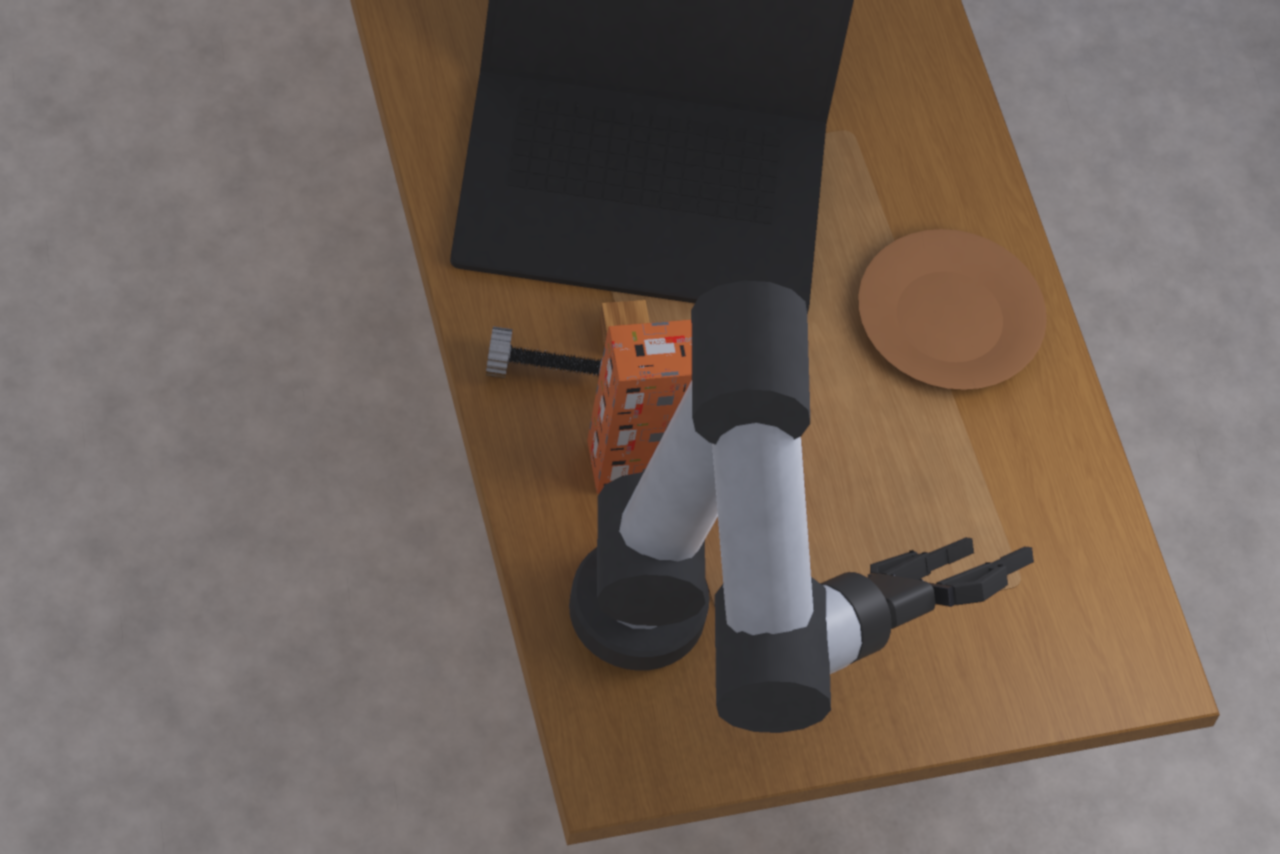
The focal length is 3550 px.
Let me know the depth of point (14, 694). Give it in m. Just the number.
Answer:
3.8
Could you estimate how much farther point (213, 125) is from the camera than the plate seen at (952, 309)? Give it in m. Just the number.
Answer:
0.8
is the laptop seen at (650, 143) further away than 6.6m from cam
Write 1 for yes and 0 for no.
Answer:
0
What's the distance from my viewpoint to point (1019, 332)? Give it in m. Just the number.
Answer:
3.5
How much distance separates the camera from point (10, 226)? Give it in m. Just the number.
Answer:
4.2
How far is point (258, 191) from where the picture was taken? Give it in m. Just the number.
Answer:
4.2
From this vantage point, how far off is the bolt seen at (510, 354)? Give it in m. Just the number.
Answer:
3.4
